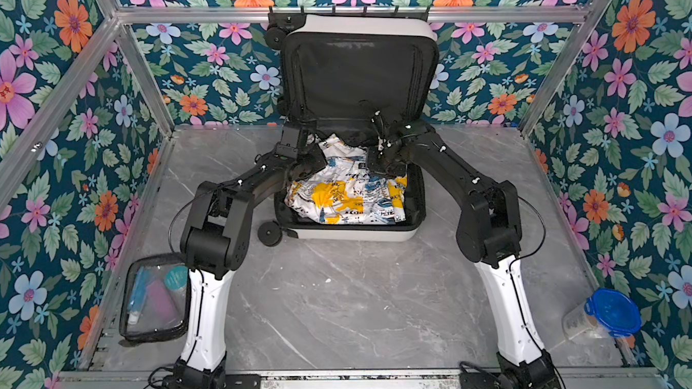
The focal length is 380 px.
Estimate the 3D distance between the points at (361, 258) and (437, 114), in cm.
56.3
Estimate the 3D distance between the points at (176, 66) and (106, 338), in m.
0.72
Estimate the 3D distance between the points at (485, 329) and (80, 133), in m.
1.01
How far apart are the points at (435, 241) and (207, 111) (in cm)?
79.9
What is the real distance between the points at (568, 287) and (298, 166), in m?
0.71
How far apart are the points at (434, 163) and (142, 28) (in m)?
0.83
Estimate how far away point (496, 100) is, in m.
1.18
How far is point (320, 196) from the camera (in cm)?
93.9
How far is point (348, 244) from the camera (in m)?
0.96
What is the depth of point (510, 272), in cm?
63.3
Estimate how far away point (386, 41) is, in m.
0.86
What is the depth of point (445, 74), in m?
1.11
